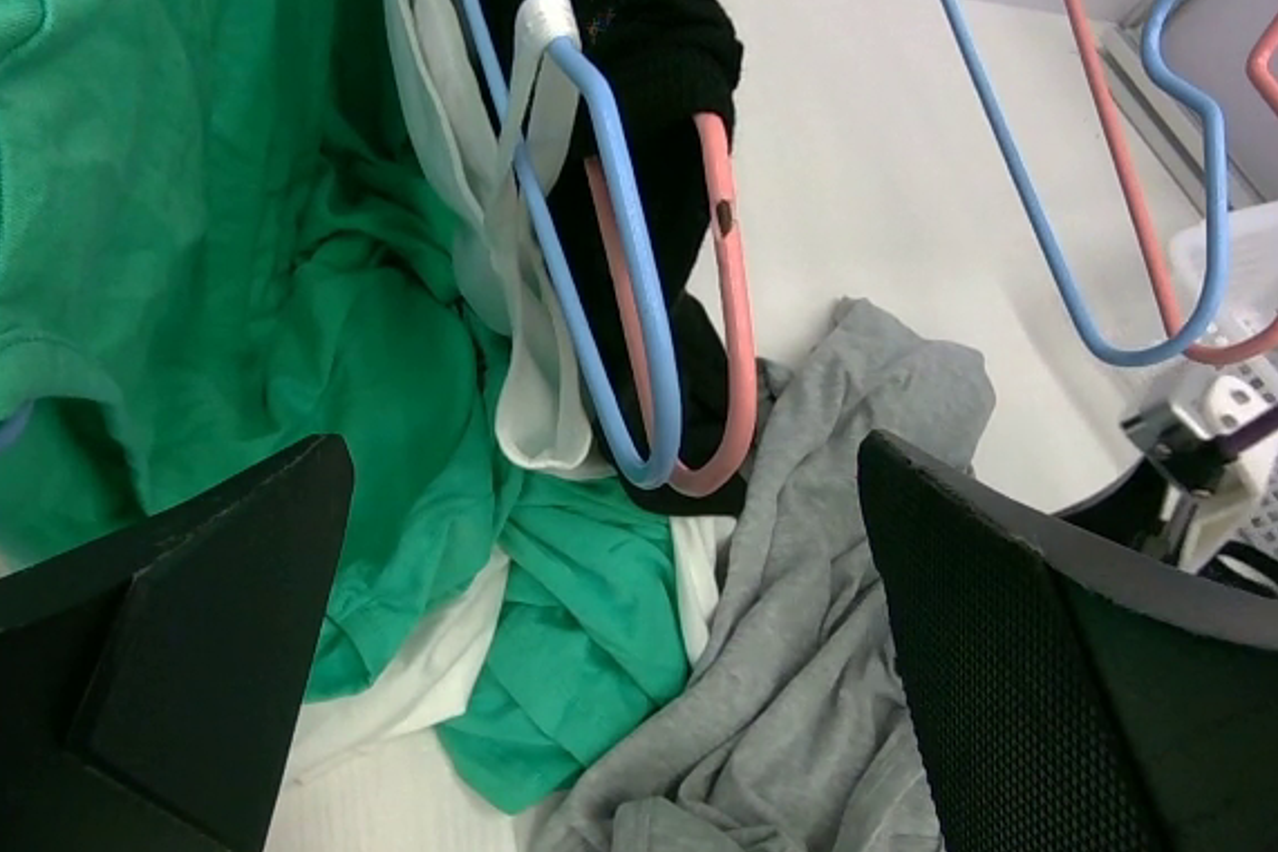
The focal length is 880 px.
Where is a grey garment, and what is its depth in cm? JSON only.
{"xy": [782, 765], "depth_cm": 38.6}
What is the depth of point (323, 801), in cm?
35.3
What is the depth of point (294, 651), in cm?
12.4
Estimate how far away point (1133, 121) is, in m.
0.845
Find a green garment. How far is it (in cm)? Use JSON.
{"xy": [173, 229], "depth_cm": 21.7}
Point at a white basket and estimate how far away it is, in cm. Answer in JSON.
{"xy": [1258, 229], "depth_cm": 61.1}
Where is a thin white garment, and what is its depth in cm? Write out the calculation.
Location: (424, 687)
Edge pixels: (296, 782), (498, 614)
Size in the image = sqrt((498 - 296)^2 + (782 - 614)^2) = 263 px
Actual size: about 10.3 cm
Depth = focal length * actual size / size in the image = 880 * 10.3 / 263 = 34.5 cm
